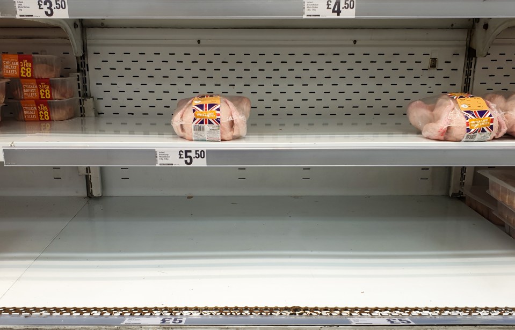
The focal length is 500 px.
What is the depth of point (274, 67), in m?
1.559
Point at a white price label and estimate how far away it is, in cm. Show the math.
Position in the image: (381, 321)
Endpoints: (350, 321), (414, 322)
Size in the image = √((414 - 350)² + (322 - 321)²) = 64 px
True size ≈ 13.9 cm
Depth = focal length × true size / size in the image = 500 × 13.9 / 64 = 108.6 cm
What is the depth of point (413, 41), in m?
1.542
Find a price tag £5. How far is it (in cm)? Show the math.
Position in the image: (181, 157)
Endpoints: (156, 157), (207, 158)
Size in the image = √((207 - 156)² + (158 - 157)²) = 51 px
True size ≈ 11.7 cm
Depth = focal length × true size / size in the image = 500 × 11.7 / 51 = 114.7 cm
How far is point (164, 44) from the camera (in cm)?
153.7
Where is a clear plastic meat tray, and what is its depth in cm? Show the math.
Position in the image: (44, 110)
Endpoints: (9, 110), (79, 109)
Size in the image = √((79 - 9)² + (110 - 109)²) = 70 px
True size ≈ 20.2 cm
Depth = focal length × true size / size in the image = 500 × 20.2 / 70 = 144.3 cm
